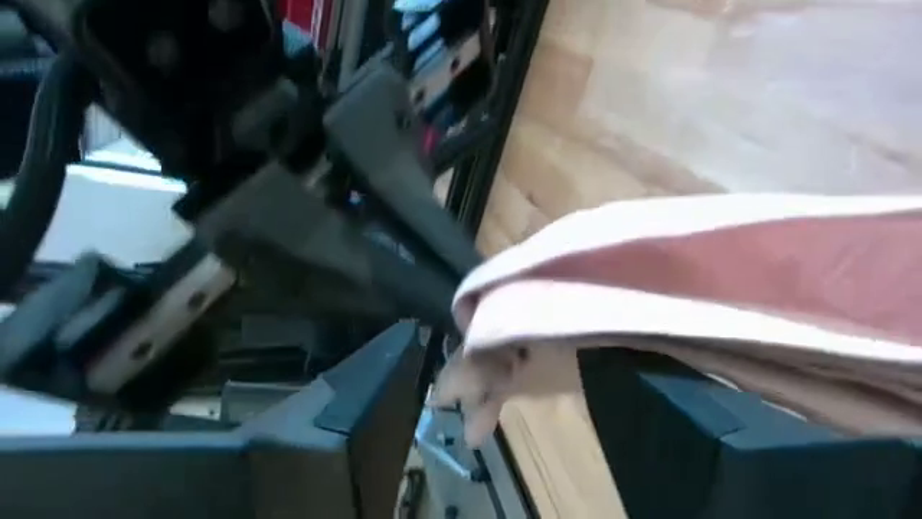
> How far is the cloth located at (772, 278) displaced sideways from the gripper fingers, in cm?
4.8 cm right
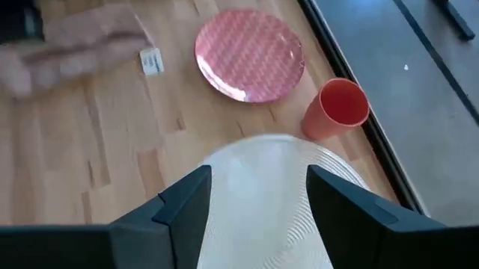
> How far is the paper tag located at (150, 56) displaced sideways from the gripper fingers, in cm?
17.6 cm left
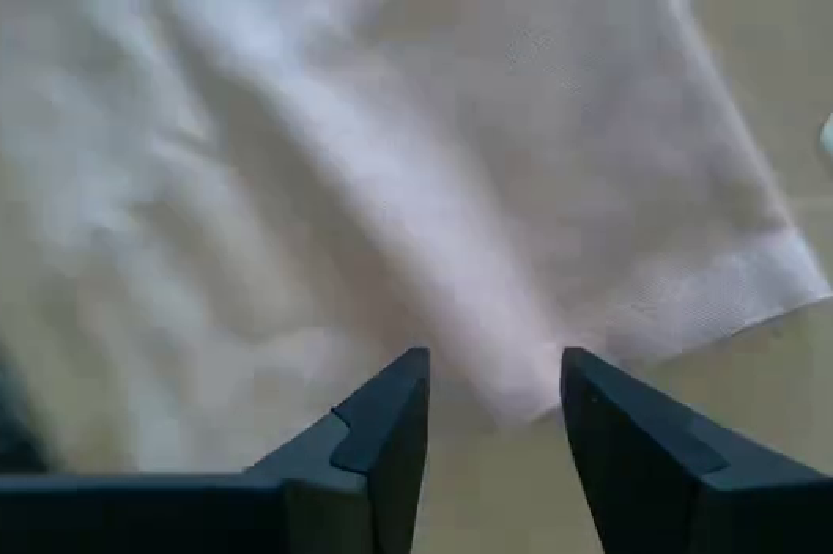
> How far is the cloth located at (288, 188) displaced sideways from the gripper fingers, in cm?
6.3 cm left
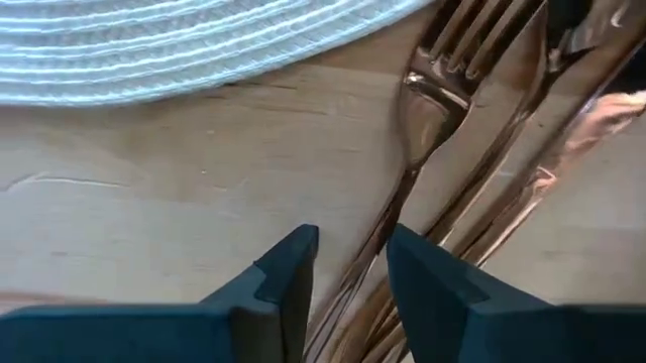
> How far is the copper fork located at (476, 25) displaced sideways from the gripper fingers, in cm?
2.9 cm right
